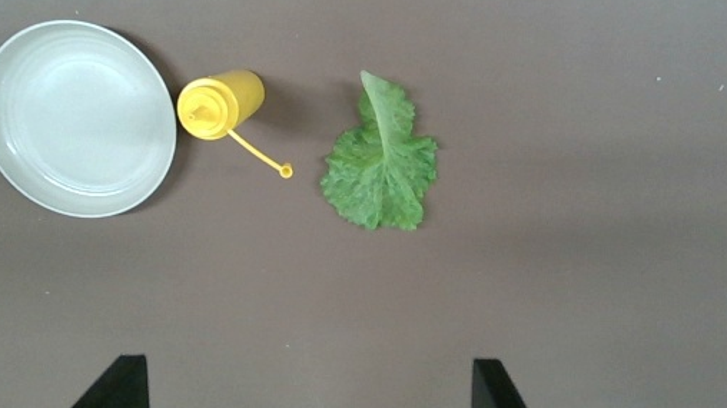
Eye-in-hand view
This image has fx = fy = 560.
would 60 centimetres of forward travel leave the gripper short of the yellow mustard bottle No.
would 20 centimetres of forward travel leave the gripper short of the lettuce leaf Yes.
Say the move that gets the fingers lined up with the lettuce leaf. Right 4.5 centimetres; up 2.7 centimetres.
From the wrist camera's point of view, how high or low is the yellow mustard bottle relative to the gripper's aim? Up 7.8 centimetres.
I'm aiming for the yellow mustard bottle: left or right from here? Left.
